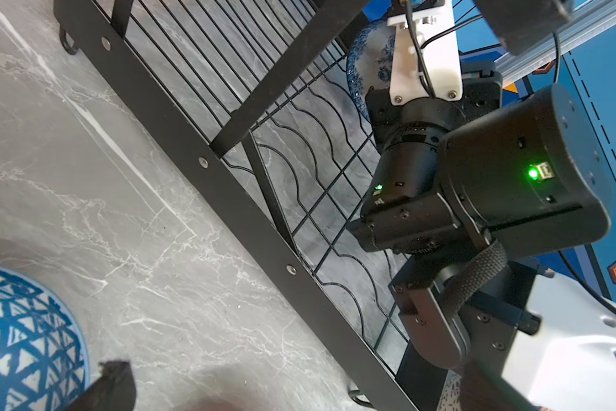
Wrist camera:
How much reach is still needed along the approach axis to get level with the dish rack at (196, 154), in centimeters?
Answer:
17.4 cm.
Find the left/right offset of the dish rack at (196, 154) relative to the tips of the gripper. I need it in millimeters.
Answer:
Left: 75 mm.
